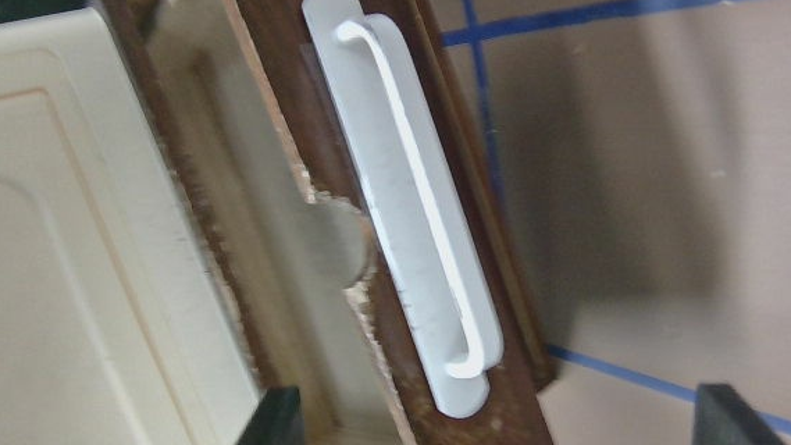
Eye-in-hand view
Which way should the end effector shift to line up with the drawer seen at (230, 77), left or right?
left
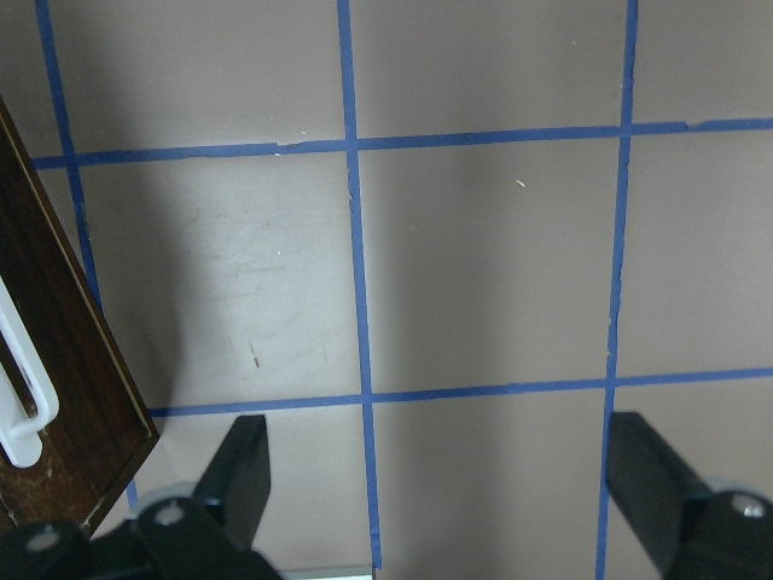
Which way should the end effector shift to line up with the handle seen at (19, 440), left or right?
left
